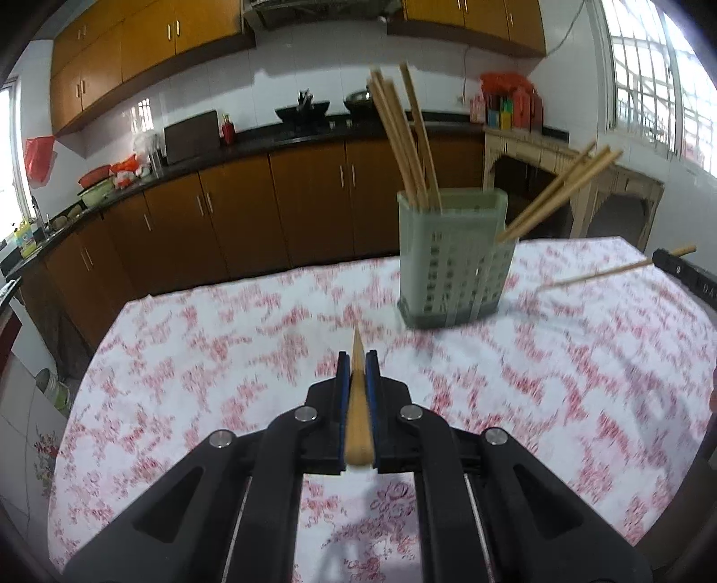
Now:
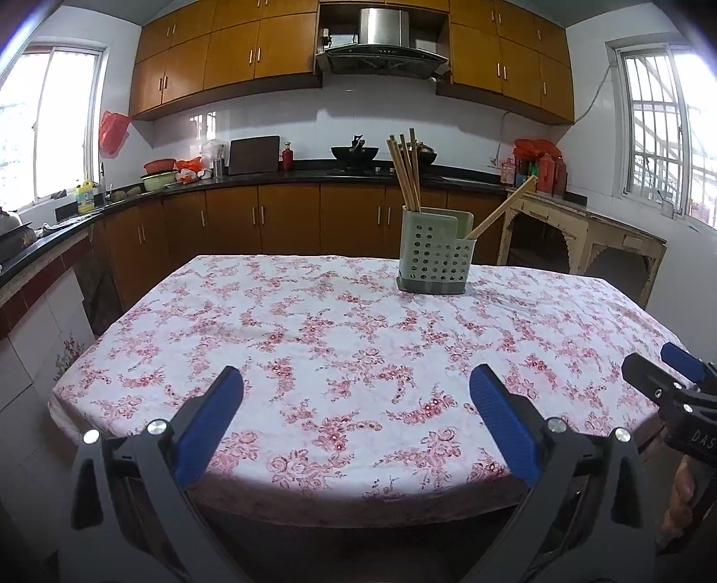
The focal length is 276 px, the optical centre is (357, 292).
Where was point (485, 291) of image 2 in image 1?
[521, 300]
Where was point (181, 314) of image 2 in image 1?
[116, 437]
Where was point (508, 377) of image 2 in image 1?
[583, 471]
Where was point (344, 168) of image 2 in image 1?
[293, 130]
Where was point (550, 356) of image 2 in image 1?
[619, 406]
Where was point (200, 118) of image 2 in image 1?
[131, 111]
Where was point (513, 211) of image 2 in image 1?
[495, 155]
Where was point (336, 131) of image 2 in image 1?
[278, 90]
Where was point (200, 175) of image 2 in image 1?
[139, 173]
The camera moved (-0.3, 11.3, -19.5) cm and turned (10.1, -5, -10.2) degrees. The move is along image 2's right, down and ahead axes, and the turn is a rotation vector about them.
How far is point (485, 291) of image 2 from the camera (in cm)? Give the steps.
In image 1: (521, 300)
Lens distortion: too large to triangulate
Estimated depth ≈ 50.2 cm
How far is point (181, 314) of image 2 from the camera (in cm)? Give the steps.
In image 1: (116, 437)
Lens distortion: too large to triangulate
Estimated depth ≈ 38.0 cm
